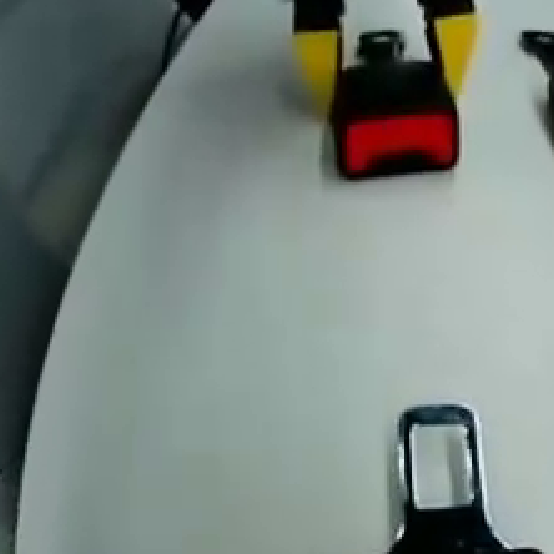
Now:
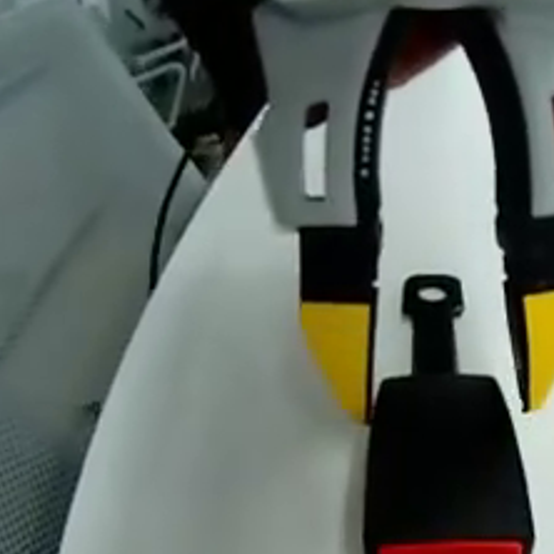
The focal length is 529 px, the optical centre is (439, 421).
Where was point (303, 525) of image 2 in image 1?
[290, 161]
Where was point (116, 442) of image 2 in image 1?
[138, 158]
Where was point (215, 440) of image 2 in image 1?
[220, 135]
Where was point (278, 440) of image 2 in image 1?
[269, 126]
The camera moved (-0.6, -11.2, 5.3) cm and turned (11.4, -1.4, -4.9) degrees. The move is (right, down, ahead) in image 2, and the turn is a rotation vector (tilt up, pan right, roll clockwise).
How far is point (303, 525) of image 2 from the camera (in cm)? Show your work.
Match in image 1: (290, 161)
Lens distortion: too large to triangulate
Estimated depth: about 17.4 cm
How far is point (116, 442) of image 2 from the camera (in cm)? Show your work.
Match in image 1: (138, 158)
Lens distortion: too large to triangulate
Estimated depth: about 19.0 cm
